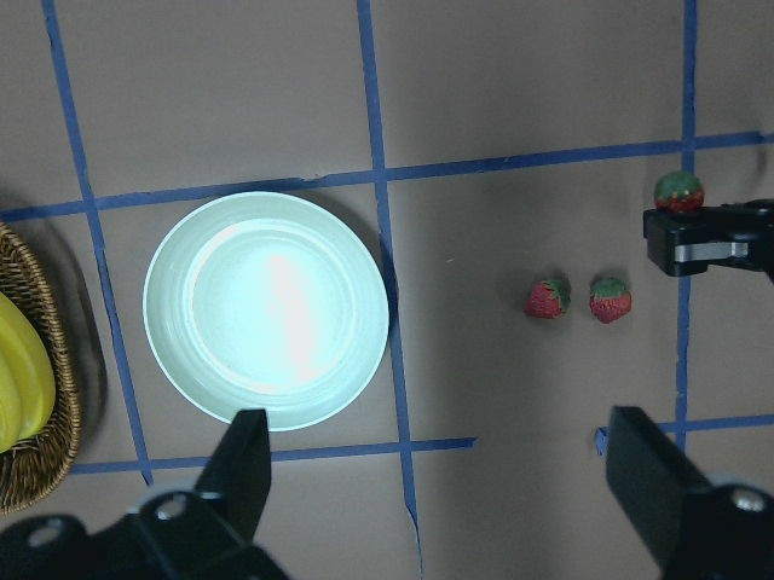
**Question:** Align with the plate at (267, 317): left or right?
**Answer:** left

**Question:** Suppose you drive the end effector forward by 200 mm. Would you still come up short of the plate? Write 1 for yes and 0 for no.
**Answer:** 1

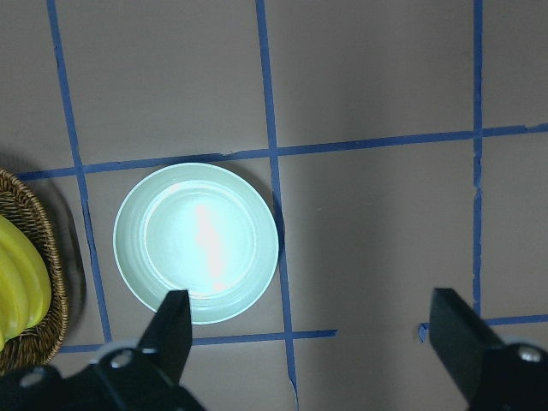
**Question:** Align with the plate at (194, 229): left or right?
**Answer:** left

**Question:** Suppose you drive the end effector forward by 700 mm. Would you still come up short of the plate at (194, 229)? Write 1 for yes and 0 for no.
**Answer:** 0

